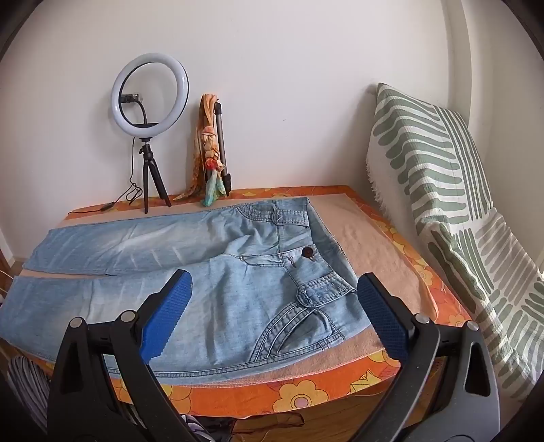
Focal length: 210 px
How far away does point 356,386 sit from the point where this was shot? Maybe 20.1 cm.
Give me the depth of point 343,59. Maybe 54.9 cm.
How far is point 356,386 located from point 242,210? approx 49.0 cm
